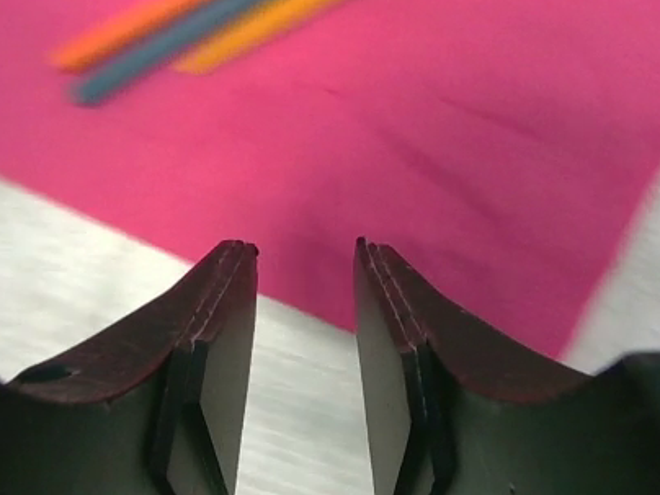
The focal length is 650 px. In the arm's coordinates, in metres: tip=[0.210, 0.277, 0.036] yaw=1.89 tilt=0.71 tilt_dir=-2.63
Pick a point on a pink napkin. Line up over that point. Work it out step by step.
Pink napkin: at (481, 115)
Where the gripper would land: (314, 211)
Error right in the image ≈ 0.045 m
Error up in the image ≈ 0.027 m
Image right, in the arm's axes = (cos(yaw), sin(yaw)) = (cos(1.89), sin(1.89)) = (-0.314, 0.949)
Image up, in the arm's axes = (-sin(yaw), cos(yaw)) = (-0.949, -0.314)
Move = error right × image right + error up × image up = 0.045 × (-0.314, 0.949) + 0.027 × (-0.949, -0.314) = (-0.040, 0.034) m
New position = tip + move = (0.210, 0.277) + (-0.040, 0.034) = (0.170, 0.311) m
Length of the move = √((-0.040)² + 0.034²) = 0.052 m
Lined up to begin with (within 0.02 m)? 0.052 ≥ 0.02, so no
